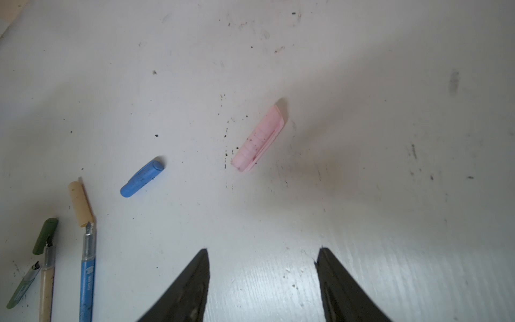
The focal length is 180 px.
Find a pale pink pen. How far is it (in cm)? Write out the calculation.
Position in the image: (269, 128)
Endpoints: (237, 169), (280, 112)
Apparent span = sqrt((280 - 237)^2 + (169 - 112)^2) = 71 px
True span: about 5.9 cm
Distance from the camera = focal length * true span / apparent span = 180 * 5.9 / 71 = 15.0 cm
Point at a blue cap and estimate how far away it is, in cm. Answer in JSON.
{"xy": [153, 169], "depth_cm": 18.4}
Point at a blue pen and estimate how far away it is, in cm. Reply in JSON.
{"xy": [90, 240], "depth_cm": 22.4}
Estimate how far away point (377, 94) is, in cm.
12.5
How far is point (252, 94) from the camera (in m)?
0.159
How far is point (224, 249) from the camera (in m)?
0.162
